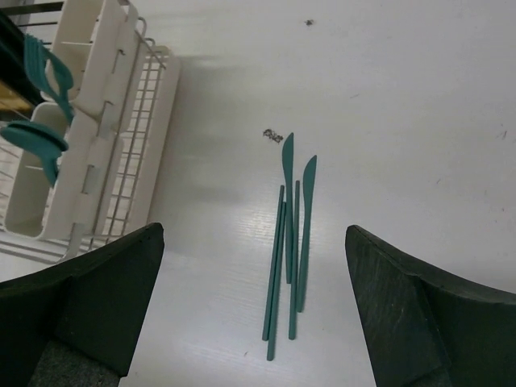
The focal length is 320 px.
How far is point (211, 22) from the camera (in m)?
0.49
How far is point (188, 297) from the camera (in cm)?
41.6
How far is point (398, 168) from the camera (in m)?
0.37
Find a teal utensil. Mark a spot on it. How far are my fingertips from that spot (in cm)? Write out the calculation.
Where the fingertips would meet: pixel (252, 232), depth ~ 14.9 cm
Teal utensil: pixel (309, 175), depth ~ 39.8 cm
Forward = object depth - fingertip depth = 39.8 - 14.9 = 24.9 cm
Right of the fingertips ~ 6.1 cm
Down from the fingertips ~ -3.9 cm
Distance = sqrt(forward**2 + right**2 + down**2) = sqrt(24.9**2 + 6.1**2 + (-3.9)**2) = 25.9 cm
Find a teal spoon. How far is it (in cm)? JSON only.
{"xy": [35, 137], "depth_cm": 23.2}
